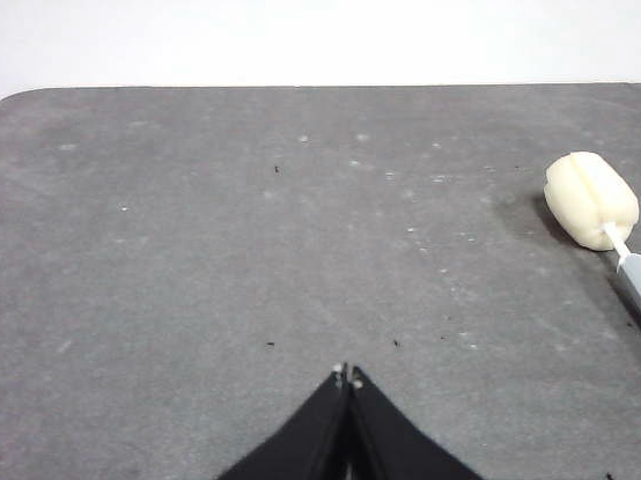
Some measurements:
true length of the sponge = 0.077 metres.
depth to the sponge = 0.373 metres.
